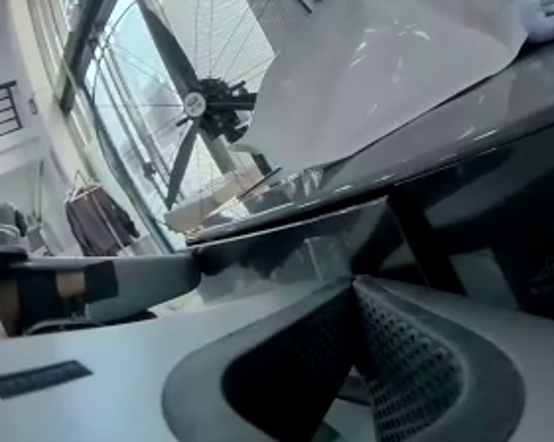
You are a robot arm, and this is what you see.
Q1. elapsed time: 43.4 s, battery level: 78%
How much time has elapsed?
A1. 43.4 s

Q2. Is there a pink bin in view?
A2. No, there is no pink bin in view.

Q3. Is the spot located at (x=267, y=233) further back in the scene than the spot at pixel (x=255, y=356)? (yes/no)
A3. Yes.

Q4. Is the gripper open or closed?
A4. Closed, with its fingertips together

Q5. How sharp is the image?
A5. Somewhat blurry

